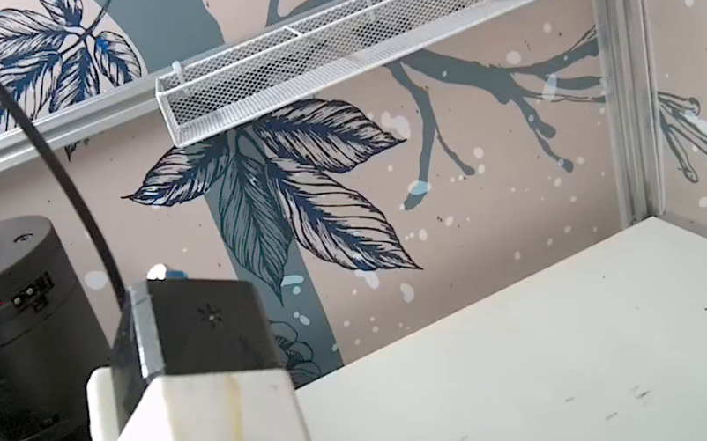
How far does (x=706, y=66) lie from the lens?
692mm

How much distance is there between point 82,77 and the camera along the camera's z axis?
616 millimetres

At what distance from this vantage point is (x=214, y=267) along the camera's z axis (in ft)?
2.329

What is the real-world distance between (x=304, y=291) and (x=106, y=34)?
1.175ft

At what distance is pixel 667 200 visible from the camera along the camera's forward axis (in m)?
0.813

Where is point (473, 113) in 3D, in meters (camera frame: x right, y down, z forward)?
(0.147, -0.123, 0.755)

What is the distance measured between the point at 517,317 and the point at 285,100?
35.7 centimetres

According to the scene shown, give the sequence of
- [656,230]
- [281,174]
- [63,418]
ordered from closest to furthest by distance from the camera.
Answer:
1. [63,418]
2. [281,174]
3. [656,230]

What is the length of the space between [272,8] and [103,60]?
187 millimetres

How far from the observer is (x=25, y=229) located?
0.678 ft

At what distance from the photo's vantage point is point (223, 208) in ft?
2.281

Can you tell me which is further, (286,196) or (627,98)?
(627,98)

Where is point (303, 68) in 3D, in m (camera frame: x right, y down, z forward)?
(-0.054, -0.149, 0.632)

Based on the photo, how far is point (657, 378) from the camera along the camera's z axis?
0.556 m

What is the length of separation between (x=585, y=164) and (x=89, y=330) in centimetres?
74.3

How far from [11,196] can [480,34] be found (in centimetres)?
55.9

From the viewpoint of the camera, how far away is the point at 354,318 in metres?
0.784

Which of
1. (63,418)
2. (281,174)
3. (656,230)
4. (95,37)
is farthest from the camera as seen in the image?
(656,230)

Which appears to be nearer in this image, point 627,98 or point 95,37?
point 95,37

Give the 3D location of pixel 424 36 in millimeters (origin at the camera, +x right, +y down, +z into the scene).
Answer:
(71, -176, 629)

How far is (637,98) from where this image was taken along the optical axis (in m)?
0.783

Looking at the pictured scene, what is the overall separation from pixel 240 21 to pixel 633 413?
0.529m

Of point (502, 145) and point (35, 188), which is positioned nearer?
point (35, 188)
